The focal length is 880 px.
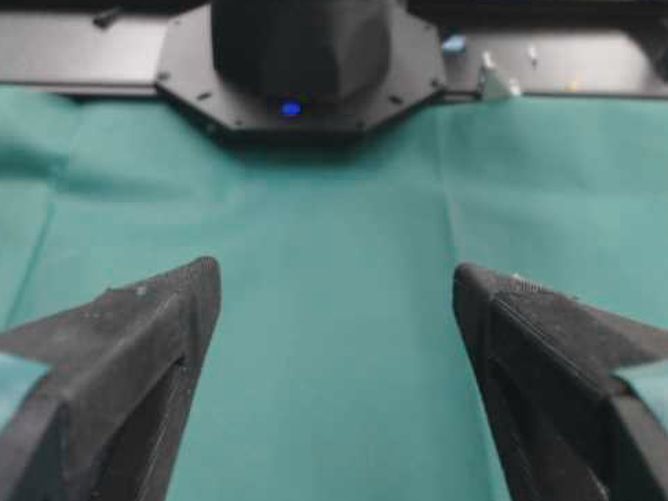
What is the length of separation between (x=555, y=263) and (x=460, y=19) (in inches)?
11.99

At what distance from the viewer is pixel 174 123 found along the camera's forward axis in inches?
22.35

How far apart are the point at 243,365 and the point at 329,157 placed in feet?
0.60

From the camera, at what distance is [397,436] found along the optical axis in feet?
1.28

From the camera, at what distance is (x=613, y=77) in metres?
0.65

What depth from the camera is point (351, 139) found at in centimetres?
55.7

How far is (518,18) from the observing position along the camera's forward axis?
72.2 centimetres

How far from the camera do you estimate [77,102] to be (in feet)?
1.91

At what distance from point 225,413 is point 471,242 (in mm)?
178

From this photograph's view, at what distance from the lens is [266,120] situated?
0.55 meters

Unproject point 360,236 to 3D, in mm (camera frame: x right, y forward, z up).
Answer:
(15, 497, 8)

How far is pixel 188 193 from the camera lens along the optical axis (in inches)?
20.53

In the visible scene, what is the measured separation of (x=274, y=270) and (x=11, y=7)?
395mm

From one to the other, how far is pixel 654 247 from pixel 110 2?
47.1cm

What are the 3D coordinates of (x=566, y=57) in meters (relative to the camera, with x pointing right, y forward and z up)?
(0.178, 0.673, 0.148)

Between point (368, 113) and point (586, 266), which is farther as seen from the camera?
point (368, 113)

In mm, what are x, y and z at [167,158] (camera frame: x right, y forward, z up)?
(-103, 542, 57)

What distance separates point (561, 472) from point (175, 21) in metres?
0.57

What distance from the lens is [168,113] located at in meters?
0.57

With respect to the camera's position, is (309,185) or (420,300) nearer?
(420,300)

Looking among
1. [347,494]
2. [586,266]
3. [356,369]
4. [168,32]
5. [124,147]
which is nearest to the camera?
[347,494]

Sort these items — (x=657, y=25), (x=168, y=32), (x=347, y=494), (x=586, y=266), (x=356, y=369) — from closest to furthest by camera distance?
(x=347, y=494)
(x=356, y=369)
(x=586, y=266)
(x=168, y=32)
(x=657, y=25)

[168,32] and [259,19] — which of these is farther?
[168,32]
